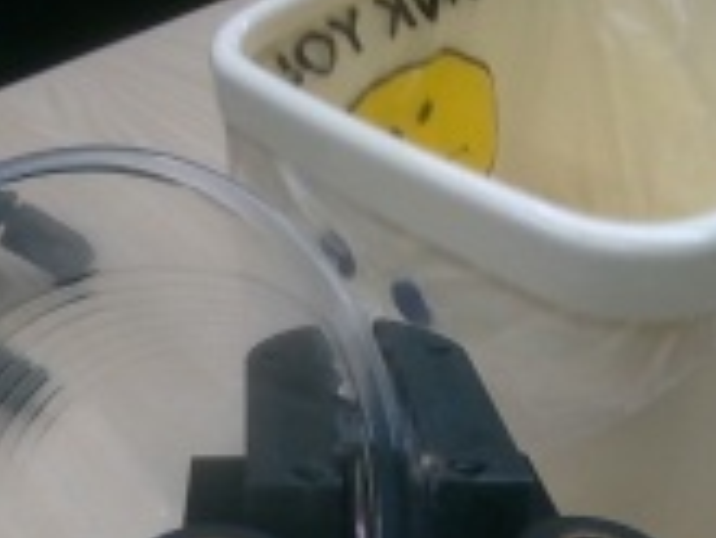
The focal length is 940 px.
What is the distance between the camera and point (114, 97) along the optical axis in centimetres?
56.3

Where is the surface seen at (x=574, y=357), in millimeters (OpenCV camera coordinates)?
(43, 18, 194)

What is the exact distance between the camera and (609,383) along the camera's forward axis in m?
0.193

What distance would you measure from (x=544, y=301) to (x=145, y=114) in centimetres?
39.9

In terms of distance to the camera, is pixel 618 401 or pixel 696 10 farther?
pixel 696 10

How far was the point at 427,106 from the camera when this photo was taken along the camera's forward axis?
1.095 ft

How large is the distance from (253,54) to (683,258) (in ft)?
0.466

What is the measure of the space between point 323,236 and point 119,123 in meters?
0.326

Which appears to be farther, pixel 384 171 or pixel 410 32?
pixel 410 32

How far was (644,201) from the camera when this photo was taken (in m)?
0.360

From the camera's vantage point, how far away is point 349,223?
23.3cm

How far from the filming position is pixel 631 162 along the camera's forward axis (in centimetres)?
35.8

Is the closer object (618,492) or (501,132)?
(618,492)

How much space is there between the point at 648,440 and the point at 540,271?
5.3cm

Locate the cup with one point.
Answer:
(32, 466)

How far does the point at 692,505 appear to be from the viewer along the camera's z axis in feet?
0.808

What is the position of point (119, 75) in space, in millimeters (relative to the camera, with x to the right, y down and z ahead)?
(-150, -120, 584)

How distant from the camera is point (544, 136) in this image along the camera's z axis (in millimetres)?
367
